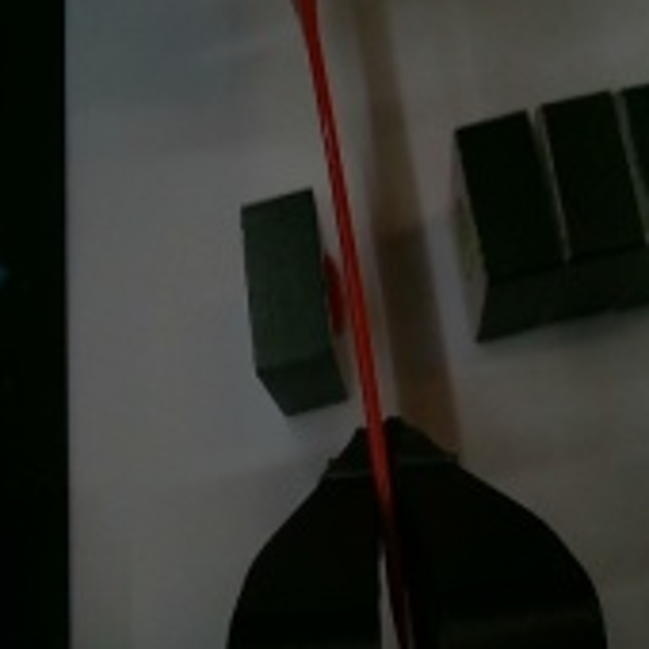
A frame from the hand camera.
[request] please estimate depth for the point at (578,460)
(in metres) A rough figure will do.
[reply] Roughly 0.15 metres
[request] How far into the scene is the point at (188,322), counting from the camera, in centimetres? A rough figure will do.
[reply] Roughly 19 centimetres
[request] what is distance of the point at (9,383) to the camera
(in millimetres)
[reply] Roughly 193 millimetres
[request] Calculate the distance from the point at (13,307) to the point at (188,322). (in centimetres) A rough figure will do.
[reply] Roughly 6 centimetres
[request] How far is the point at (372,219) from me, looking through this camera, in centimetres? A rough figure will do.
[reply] Roughly 19 centimetres
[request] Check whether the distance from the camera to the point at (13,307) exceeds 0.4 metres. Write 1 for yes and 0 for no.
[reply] 0
